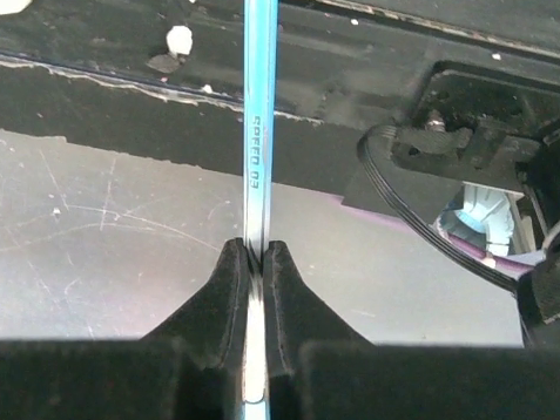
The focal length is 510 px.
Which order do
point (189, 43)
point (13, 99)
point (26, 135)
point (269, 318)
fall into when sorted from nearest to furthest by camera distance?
point (269, 318) < point (189, 43) < point (13, 99) < point (26, 135)

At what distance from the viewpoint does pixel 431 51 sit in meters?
0.254

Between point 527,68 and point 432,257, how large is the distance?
0.158 m

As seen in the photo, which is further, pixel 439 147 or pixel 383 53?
pixel 439 147

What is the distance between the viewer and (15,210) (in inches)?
14.54

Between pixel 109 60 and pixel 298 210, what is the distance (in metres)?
0.153

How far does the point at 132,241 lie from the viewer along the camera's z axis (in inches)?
15.14

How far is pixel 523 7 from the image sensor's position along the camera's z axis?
0.234 m

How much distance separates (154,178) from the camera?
332 millimetres

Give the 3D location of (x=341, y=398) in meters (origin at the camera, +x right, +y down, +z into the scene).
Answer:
(0.004, 0.012, 0.032)

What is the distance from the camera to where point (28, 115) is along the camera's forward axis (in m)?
0.298

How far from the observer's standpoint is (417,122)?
283 mm

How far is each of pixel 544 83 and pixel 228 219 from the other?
0.211 metres

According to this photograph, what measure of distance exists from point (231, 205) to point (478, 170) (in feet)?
0.518

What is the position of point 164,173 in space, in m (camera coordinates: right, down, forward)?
(-0.075, -0.024, 0.328)

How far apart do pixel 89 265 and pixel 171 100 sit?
197 mm

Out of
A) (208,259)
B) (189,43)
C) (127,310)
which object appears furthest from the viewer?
(127,310)

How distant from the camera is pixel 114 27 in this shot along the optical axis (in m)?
0.255

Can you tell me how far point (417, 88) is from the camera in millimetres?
270

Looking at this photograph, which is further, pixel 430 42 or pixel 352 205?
pixel 352 205

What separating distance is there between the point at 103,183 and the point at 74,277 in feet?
0.434

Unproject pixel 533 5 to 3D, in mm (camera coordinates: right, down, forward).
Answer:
(117, -95, 232)

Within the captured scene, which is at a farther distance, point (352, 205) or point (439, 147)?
point (352, 205)
